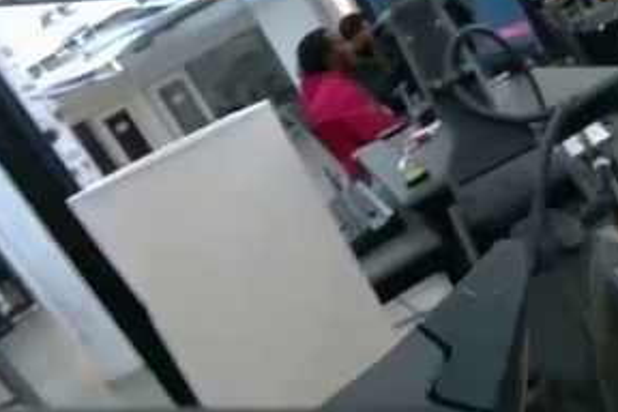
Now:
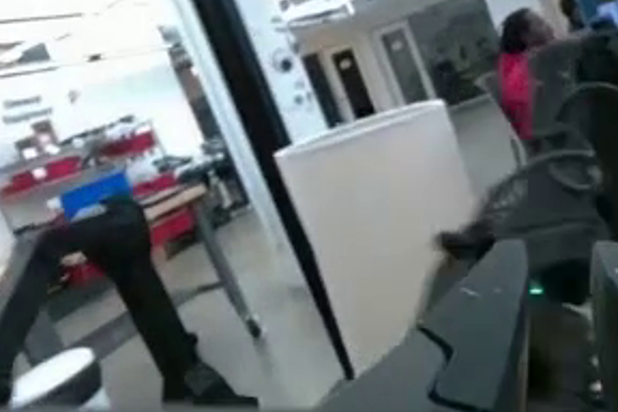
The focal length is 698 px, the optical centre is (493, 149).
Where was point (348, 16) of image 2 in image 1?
[116, 74]
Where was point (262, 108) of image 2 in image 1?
[37, 156]
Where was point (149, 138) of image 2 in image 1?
out of view
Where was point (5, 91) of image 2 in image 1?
out of view
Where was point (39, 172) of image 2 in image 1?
out of view
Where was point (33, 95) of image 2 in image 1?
out of view
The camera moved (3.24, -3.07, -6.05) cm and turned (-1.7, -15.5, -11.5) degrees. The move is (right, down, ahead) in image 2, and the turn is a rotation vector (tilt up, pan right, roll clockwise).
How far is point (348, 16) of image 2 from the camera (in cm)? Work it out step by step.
Same point in image 1: (116, 74)
Lens distortion: small
With the camera's turn undone = (116, 74) rotated by (1.7, 15.5, 11.5) degrees = (353, 12)
Parallax in x = 353 - 348 = 5 px, too small to triangulate
Depth ~ 506.2 cm
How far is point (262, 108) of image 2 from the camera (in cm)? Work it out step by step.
Same point in image 1: (37, 156)
Lens distortion: small
With the camera's turn undone = (37, 156) rotated by (1.7, 15.5, 11.5) degrees = (278, 73)
Parallax in y = 73 - 108 = -35 px
Pixels from centre = 73 - 149 = -76 px
Depth = (focal length * move down - pixels from centre * move ahead) / parallax = (698 * (-3.07) - (-76) * (-6.05)) / (-35) = (-2142.86 - 459.8) / (-35) = -2602.66 / (-35) = 74.4 cm
